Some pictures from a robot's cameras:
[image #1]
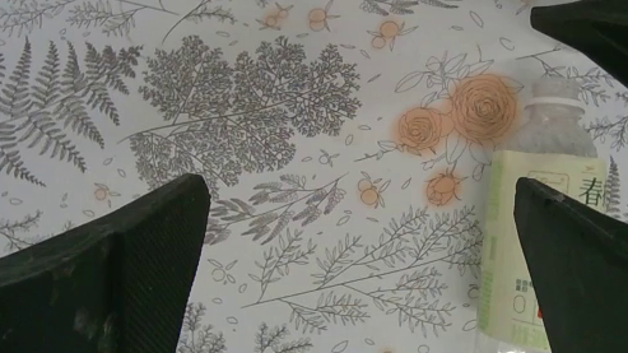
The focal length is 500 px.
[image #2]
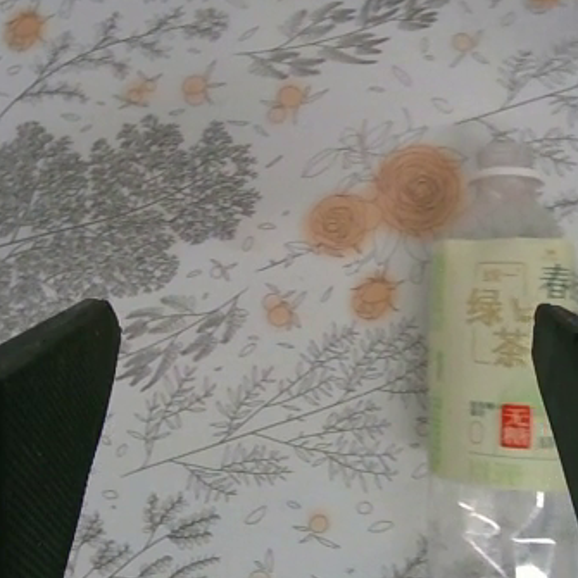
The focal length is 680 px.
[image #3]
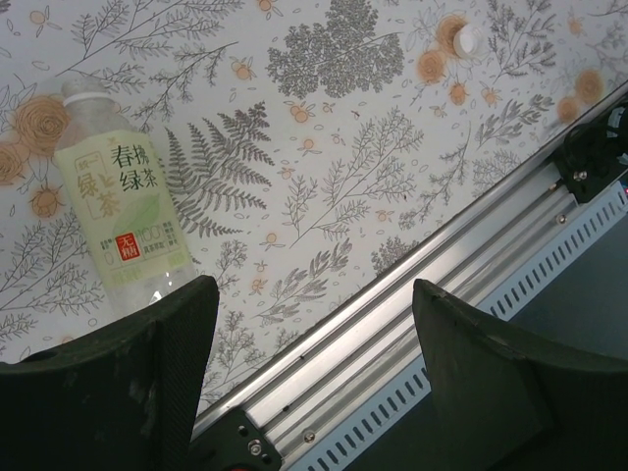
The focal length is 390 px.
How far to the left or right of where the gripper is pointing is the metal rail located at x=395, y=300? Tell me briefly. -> Estimate: 0.079 metres to the right.
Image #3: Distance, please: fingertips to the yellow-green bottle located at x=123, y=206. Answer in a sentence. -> The yellow-green bottle located at x=123, y=206 is 0.161 metres away.
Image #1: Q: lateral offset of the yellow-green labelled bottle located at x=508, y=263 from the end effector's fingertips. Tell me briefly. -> Should be 0.078 metres to the right.
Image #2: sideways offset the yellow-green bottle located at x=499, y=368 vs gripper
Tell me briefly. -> Estimate: 0.070 metres to the right.
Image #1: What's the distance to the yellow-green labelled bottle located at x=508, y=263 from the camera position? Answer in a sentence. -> I'd say 0.257 metres.
